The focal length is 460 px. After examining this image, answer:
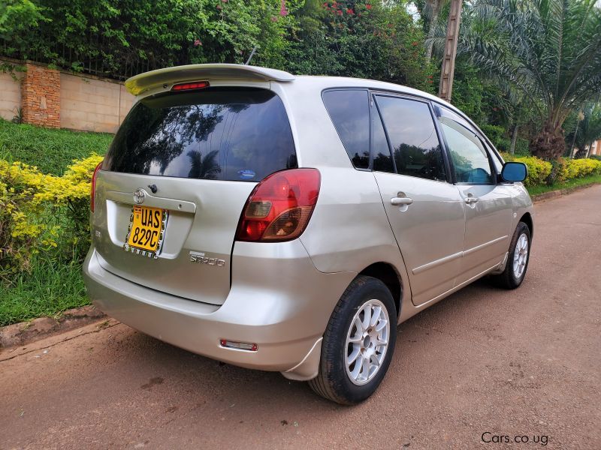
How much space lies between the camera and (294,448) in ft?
7.27

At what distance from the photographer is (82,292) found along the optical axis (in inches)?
144

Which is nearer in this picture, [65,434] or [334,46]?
[65,434]

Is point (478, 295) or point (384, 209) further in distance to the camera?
point (478, 295)

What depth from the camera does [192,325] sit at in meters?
2.14

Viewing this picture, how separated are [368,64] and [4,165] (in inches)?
526

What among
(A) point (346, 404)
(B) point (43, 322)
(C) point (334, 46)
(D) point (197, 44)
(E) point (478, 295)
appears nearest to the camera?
(A) point (346, 404)

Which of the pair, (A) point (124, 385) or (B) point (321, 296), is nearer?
(B) point (321, 296)

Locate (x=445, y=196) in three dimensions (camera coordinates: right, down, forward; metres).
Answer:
(0.99, -0.19, 3.13)

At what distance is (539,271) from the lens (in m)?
5.46

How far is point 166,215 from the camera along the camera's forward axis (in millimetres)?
2301

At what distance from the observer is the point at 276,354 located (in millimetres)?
2080

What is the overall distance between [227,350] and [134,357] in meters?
1.27

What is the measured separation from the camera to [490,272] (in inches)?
165

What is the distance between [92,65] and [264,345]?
1109cm

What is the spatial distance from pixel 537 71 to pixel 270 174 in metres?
13.0

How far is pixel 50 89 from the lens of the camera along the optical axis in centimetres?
1012

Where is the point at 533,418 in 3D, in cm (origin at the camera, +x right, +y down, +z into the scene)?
(126, 105, 249)

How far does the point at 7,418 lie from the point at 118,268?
3.05 ft

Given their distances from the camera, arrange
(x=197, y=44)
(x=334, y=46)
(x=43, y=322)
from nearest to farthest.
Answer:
(x=43, y=322) < (x=197, y=44) < (x=334, y=46)

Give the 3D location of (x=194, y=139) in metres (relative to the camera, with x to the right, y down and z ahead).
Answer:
(-0.55, -0.44, 2.37)

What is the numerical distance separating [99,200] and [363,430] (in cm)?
198

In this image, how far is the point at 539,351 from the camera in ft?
10.8
